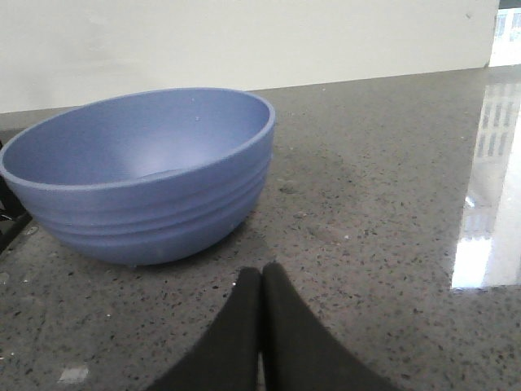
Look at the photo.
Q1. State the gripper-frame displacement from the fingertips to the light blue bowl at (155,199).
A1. 0.046 metres to the left; 0.007 metres up; 0.058 metres forward

